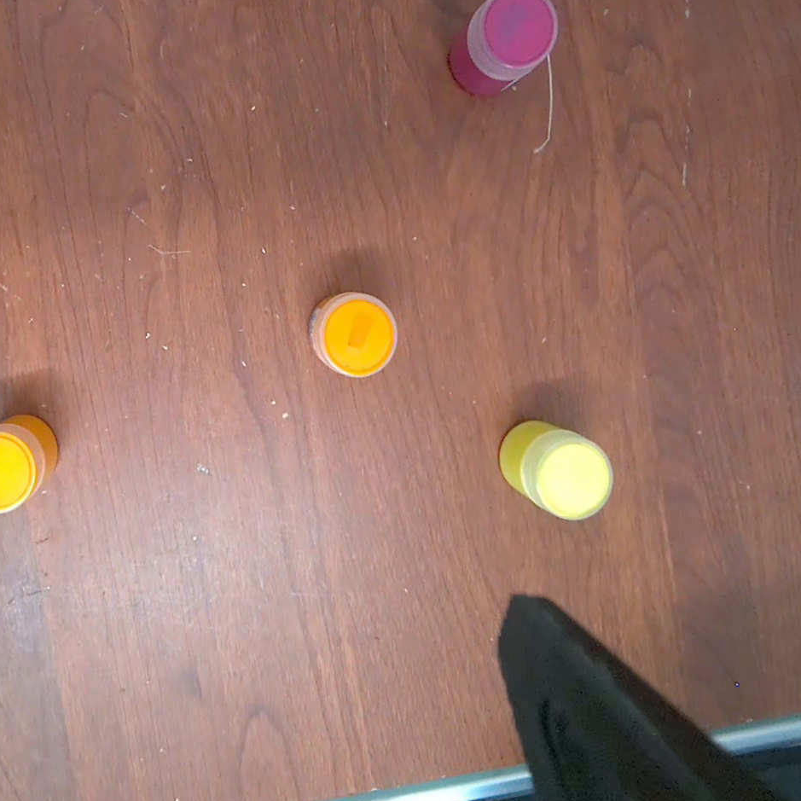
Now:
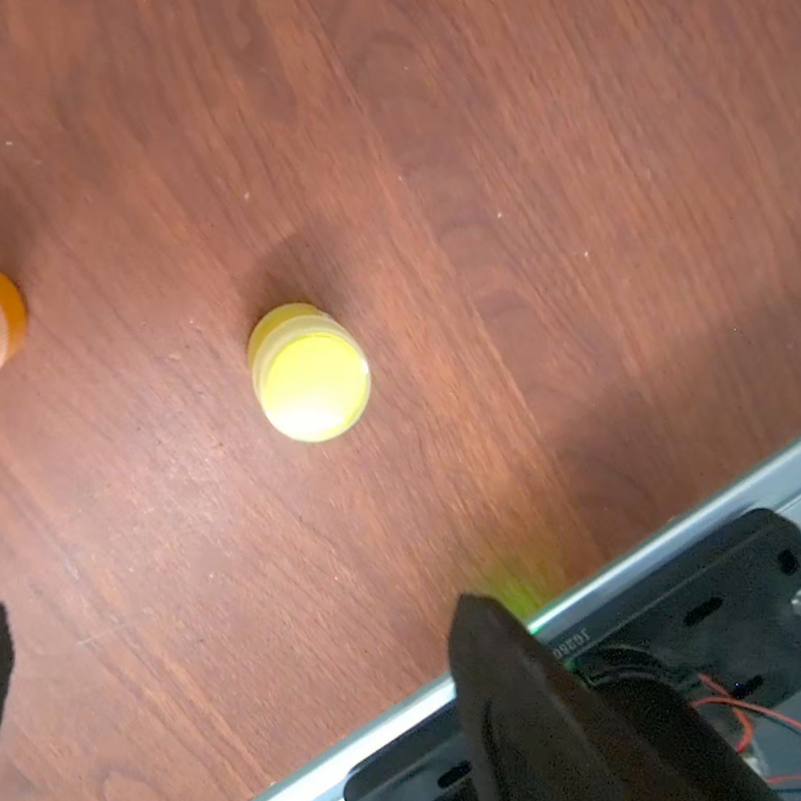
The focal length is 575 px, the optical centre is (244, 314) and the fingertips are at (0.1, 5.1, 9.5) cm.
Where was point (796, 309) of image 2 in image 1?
out of view
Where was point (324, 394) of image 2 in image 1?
[581, 486]
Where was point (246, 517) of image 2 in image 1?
[449, 558]
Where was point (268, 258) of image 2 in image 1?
[540, 385]
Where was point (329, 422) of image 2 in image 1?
[576, 507]
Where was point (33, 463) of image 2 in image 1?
[327, 445]
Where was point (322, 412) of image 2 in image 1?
[575, 498]
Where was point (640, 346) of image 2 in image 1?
[765, 571]
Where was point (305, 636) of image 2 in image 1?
[450, 674]
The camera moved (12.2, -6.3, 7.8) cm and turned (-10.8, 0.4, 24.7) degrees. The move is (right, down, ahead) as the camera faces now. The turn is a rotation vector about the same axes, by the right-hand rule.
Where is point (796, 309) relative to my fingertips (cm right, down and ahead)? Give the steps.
In image 1: out of view, so can't triangulate
Depth by eye ~ 21.6 cm
Right of the camera = (x - centre x) * depth / focal length = (796 - 244) * 21.6 / 575 = 20.7 cm
Down from the camera = (y - centre y) * depth / focal length = (309 - 314) * 21.6 / 575 = -0.2 cm
Offset = (right, down, depth) - fingertips = (20.7, -0.2, 21.6) - (0.1, 5.1, 9.5) = (20.6, -5.3, 12.1) cm
Between the fingers? no
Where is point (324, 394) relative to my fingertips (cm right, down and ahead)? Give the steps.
In image 1: (581, 486)
Lens distortion: small
Corrected for the turn = (581, 486) rotated by (10.8, -0.4, -24.7) degrees = (589, 225)
Parallax in x = 589 - 324 = 265 px
Pixels from centre = 589 - 244 = 345 px
Depth = (focal length * move right - pixels from centre * move ahead) / parallax = (575 * 12.2 - 345 * 7.8) / 265 = (7015 - 2691) / 265 = 4324 / 265 = 16.3 cm
Right of the camera ~ 2.3 cm
Down from the camera ~ 2.1 cm
Offset = (right, down, depth) - fingertips = (2.3, 2.1, 16.3) - (0.1, 5.1, 9.5) = (2.2, -3.0, 6.8) cm
Between the fingers? no
